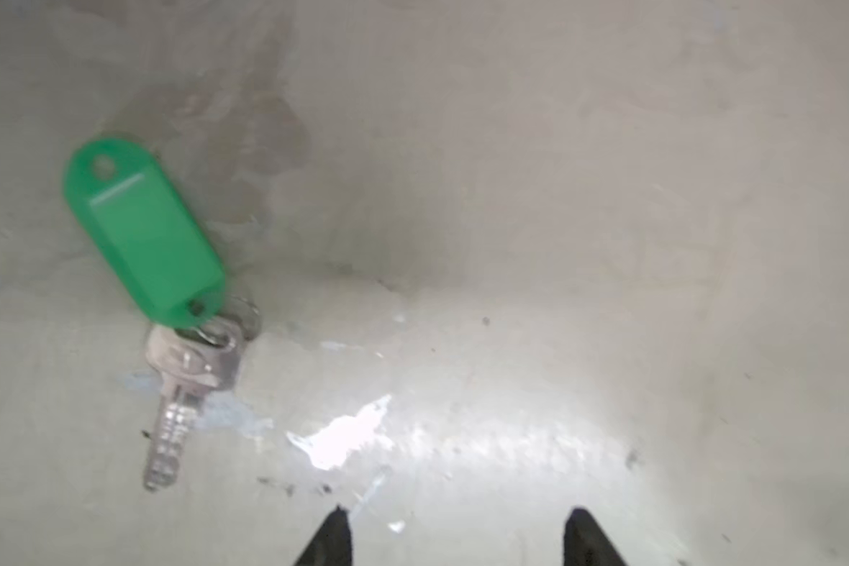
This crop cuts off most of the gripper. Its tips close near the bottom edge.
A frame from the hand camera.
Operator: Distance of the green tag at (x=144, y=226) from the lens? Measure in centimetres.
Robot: 12.2
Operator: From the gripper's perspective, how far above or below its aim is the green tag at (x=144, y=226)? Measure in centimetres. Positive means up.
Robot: +3.9
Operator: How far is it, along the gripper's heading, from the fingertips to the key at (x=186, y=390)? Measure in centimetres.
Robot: 4.5
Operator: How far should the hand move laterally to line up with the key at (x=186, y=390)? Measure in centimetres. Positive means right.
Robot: -7.4
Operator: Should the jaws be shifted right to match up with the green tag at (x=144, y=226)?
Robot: no
